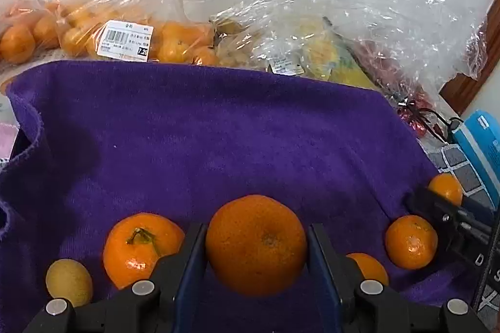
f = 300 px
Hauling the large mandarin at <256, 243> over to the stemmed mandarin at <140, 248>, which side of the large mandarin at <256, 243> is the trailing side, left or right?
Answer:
Right
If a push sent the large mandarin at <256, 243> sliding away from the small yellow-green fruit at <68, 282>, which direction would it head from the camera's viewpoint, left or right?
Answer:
Right
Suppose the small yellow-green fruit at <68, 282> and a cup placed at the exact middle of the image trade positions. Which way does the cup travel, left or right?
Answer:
Left
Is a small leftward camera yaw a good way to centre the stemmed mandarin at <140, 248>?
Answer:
Yes
